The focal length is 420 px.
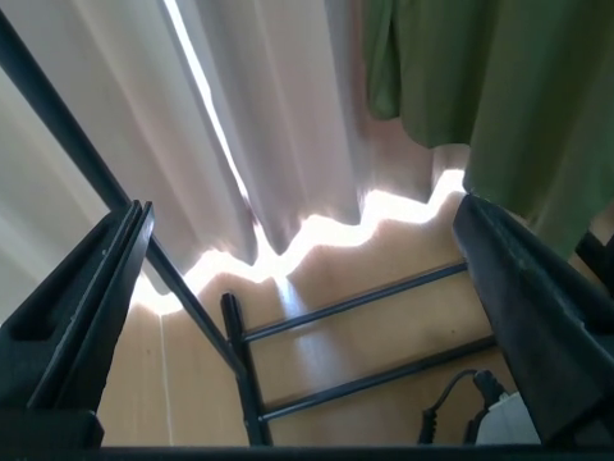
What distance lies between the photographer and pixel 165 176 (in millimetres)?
619

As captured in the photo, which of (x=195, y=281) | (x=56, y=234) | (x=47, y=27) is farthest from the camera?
(x=195, y=281)

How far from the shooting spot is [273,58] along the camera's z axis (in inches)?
21.12

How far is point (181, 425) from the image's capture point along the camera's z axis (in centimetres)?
69.0

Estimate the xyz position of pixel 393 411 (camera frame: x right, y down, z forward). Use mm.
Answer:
(139, 292, 673)

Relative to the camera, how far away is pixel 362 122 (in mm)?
672

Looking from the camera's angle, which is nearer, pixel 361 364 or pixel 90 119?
pixel 90 119

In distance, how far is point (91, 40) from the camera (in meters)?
0.444

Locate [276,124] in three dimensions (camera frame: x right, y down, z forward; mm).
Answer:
(-45, -158, 617)

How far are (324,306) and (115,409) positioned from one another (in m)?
0.429

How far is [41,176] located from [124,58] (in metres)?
0.219

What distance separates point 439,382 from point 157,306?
1.795 ft

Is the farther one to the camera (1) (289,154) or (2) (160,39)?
(1) (289,154)

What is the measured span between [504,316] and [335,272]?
712 mm

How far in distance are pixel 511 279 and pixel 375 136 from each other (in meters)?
0.631

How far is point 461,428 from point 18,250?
774 mm

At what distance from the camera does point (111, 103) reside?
0.507m

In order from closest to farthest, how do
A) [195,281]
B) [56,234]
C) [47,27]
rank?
[47,27] < [56,234] < [195,281]

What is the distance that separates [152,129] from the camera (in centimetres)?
54.7

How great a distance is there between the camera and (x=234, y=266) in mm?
811

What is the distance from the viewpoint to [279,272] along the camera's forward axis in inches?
33.07

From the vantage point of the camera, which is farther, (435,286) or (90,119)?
(435,286)

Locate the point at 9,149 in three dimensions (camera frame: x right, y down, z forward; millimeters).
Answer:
(-389, -107, 505)
